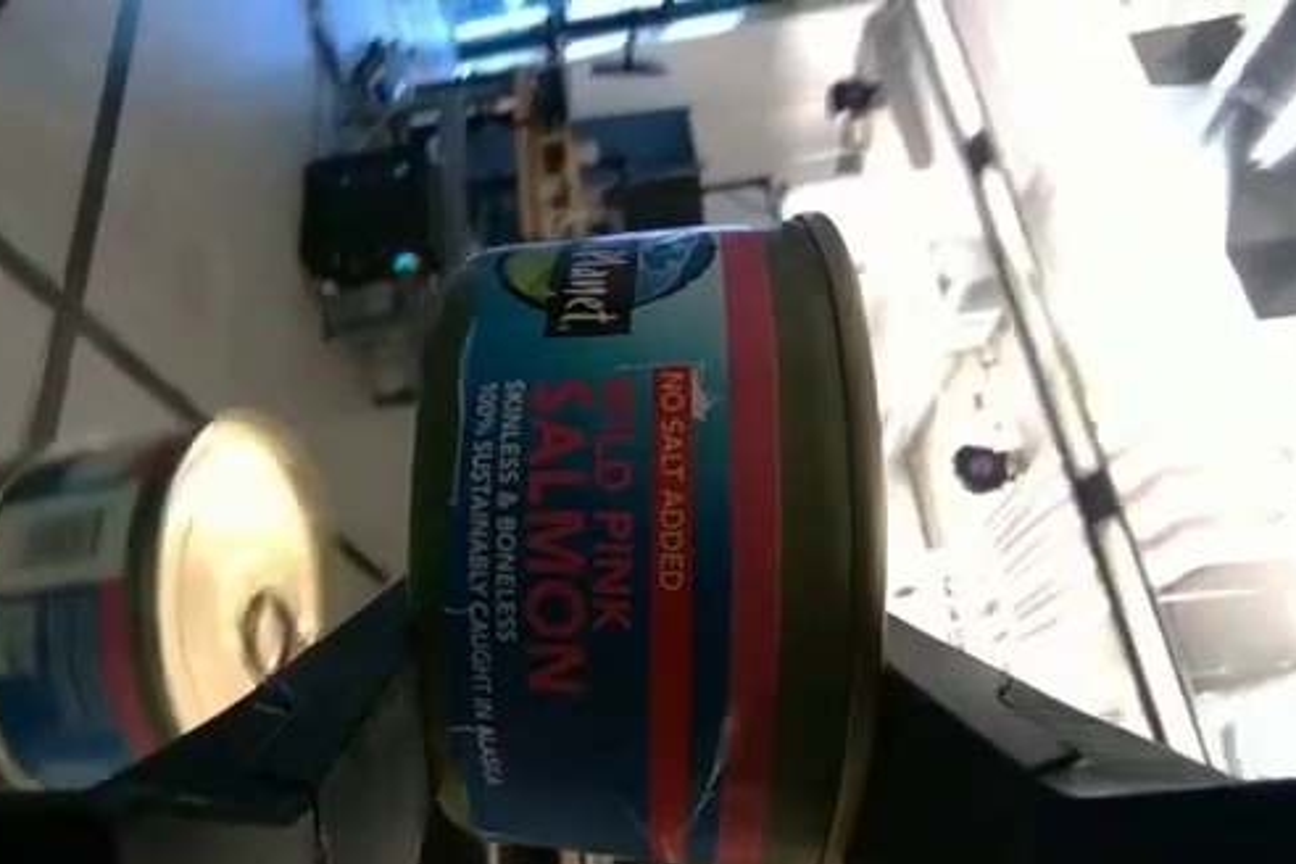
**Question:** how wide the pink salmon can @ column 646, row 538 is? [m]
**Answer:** About 0.044 m.

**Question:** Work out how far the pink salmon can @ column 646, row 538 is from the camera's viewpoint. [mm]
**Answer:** About 80 mm.

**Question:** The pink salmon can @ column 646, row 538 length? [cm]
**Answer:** About 6.8 cm.

